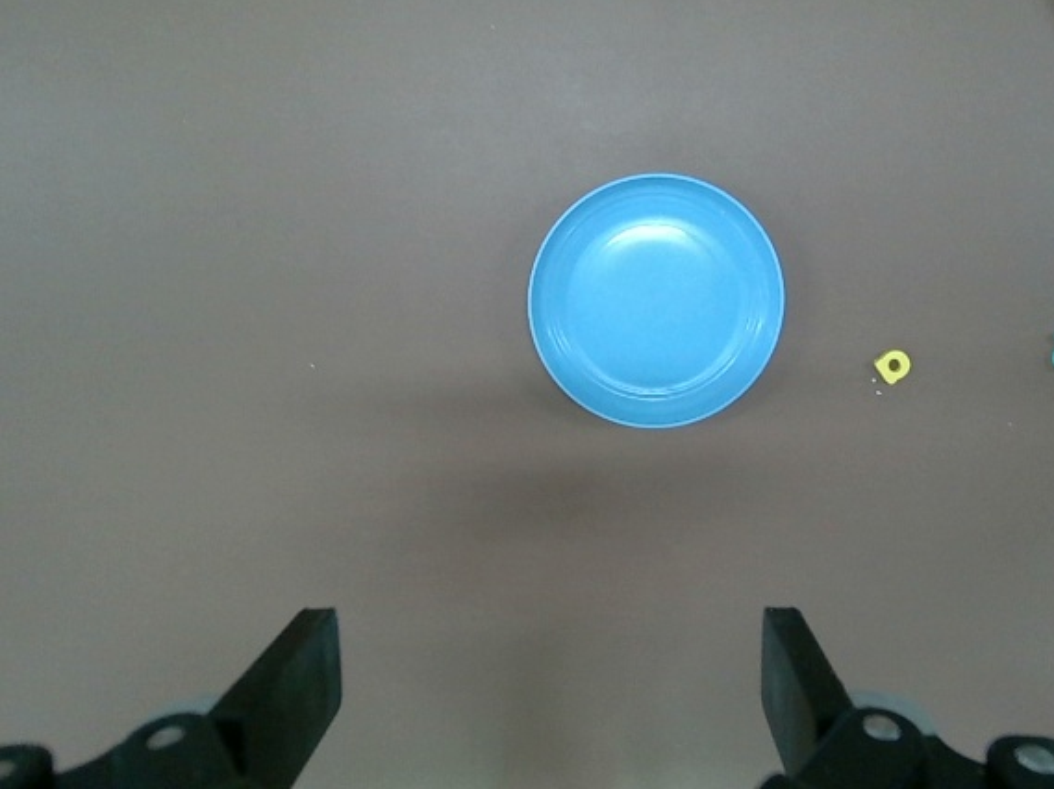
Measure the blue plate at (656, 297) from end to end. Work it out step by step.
Actual span ≈ 19.6 cm
Opposite edges: (528, 300), (782, 300)
Span in the image = 782 - 528 = 254 px
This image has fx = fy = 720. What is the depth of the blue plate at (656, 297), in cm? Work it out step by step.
Distance from the camera = focal length * actual span / span in the image = 720 * 19.6 / 254 = 55.6 cm
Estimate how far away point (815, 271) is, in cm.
57.6
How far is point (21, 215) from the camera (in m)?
0.560
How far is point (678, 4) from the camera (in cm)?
53.9
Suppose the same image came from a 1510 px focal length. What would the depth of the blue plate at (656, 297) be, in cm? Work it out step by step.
Distance from the camera = focal length * actual span / span in the image = 1510 * 19.6 / 254 = 116.5 cm
